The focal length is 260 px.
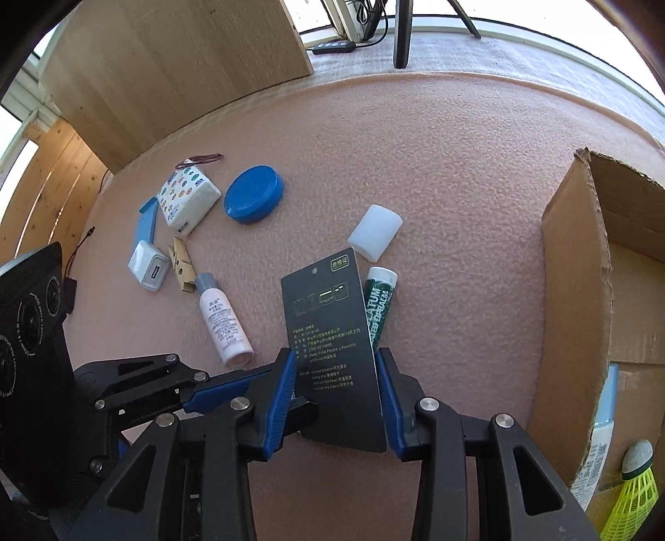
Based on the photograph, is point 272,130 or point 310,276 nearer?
point 310,276

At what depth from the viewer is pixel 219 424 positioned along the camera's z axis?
66 mm

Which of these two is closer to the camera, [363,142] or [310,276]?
[310,276]

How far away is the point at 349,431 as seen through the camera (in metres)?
0.11

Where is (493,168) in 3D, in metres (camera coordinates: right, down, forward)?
(0.109, -0.082, 0.136)

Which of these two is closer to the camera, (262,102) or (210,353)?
(210,353)

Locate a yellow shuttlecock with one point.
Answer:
(634, 495)

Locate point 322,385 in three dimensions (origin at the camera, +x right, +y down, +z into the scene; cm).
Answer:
(-0.5, 4.7, 12.0)

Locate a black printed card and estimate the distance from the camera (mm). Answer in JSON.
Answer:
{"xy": [332, 333], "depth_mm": 122}

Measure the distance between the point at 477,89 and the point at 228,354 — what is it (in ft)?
0.99

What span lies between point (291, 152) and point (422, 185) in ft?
0.38

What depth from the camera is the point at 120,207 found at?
12.43 inches

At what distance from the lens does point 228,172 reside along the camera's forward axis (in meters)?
0.22

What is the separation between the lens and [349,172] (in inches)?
6.67

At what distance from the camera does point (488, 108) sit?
15.0 cm

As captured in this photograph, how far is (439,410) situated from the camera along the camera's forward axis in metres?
0.07

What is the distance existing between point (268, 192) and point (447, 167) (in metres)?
0.13

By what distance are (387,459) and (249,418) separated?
0.08 metres

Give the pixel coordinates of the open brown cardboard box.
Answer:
[577, 300]

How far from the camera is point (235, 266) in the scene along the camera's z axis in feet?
0.58

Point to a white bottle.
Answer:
(597, 453)
